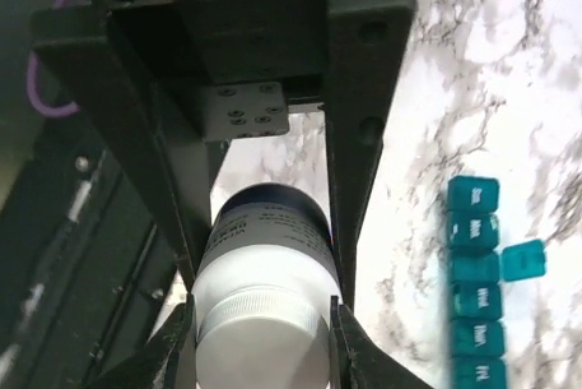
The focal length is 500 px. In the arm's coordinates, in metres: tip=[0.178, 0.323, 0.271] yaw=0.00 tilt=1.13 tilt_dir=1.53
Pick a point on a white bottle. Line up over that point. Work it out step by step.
White bottle: at (266, 282)
Spot straight below the gripper: (268, 318)
Gap right in the picture ≈ -0.001 m
Gap up in the picture ≈ 0.009 m
Picture right, in the arm's axes = (cos(yaw), sin(yaw)) = (cos(0.00), sin(0.00)) = (1.000, 0.000)
Picture up, in the arm's axes = (-sin(yaw), cos(yaw)) = (0.000, 1.000)
Move = gap right × picture right + gap up × picture up = -0.001 × (1.000, 0.000) + 0.009 × (0.000, 1.000) = (-0.001, 0.009) m
Goal = tip + move = (0.178, 0.323) + (-0.001, 0.009) = (0.177, 0.332) m
Distance to move = √((-0.001)² + 0.009²) = 0.009 m
Lined up before the move (within 0.02 m)? 0.009 < 0.02, so yes
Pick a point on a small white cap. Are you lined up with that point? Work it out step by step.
Small white cap: at (264, 365)
Spot straight below the gripper: (268, 318)
Gap right in the picture ≈ -0.001 m
Gap up in the picture ≈ -0.014 m
Picture right, in the arm's axes = (cos(yaw), sin(yaw)) = (cos(0.00), sin(0.00)) = (1.000, 0.000)
Picture up, in the arm's axes = (-sin(yaw), cos(yaw)) = (0.000, 1.000)
Move = gap right × picture right + gap up × picture up = -0.001 × (1.000, 0.000) + (-0.014) × (0.000, 1.000) = (-0.001, -0.014) m
Goal = tip + move = (0.178, 0.323) + (-0.001, -0.014) = (0.177, 0.309) m
Distance to move = √((-0.001)² + (-0.014)²) = 0.014 m
Lined up (within 0.02 m)? 0.014 < 0.02, so yes
